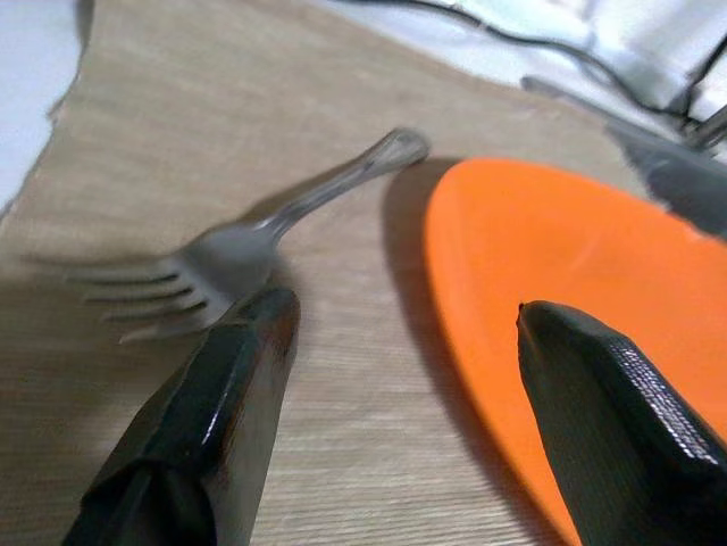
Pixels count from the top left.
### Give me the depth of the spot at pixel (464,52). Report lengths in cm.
I'd say 33.9 cm.

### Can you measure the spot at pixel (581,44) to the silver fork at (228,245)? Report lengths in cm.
They're about 43.0 cm apart.

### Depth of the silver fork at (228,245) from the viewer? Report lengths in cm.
Its depth is about 14.2 cm.

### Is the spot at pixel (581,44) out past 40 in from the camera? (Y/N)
N

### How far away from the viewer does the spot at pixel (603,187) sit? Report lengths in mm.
About 265 mm from the camera.

